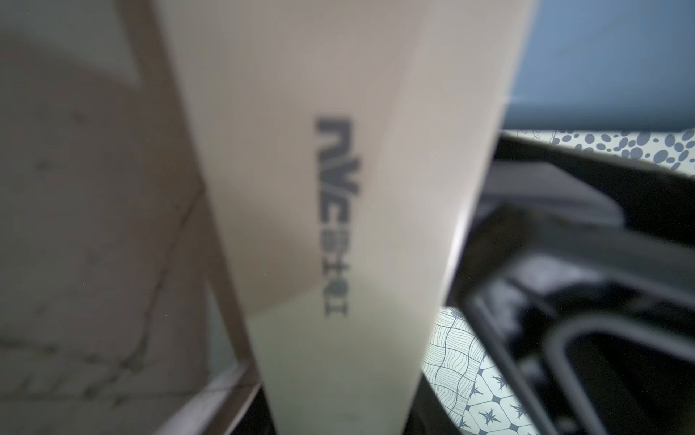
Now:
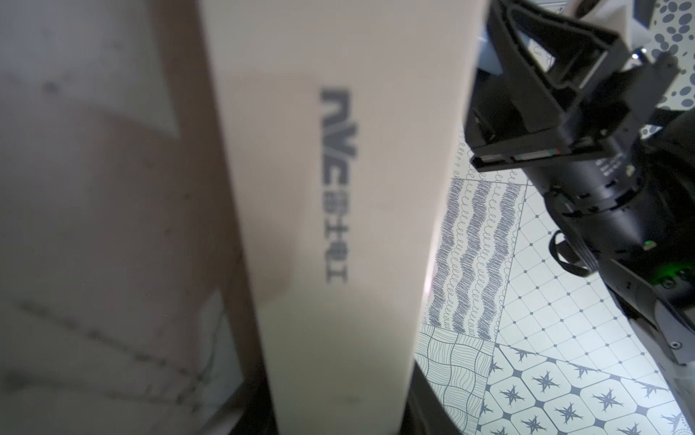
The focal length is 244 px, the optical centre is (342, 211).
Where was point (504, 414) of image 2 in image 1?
[493, 398]
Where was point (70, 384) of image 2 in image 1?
out of view
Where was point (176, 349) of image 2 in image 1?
[77, 332]
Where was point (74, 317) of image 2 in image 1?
out of view
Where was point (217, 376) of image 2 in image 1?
[155, 362]
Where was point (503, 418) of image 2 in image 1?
[492, 401]
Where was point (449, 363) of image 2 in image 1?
[444, 346]
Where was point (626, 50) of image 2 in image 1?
out of view
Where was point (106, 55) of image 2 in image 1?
out of view
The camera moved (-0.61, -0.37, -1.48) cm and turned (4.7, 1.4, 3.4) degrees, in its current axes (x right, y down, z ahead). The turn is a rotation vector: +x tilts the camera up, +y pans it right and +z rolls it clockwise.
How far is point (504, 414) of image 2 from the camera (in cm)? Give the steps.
Match in image 1: (493, 398)
Lens distortion: small, but non-square pixels can throw off triangulation
Depth ≈ 61.0 cm
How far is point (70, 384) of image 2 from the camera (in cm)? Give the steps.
Match in image 1: out of view, so can't triangulate
Depth ≈ 3.4 cm
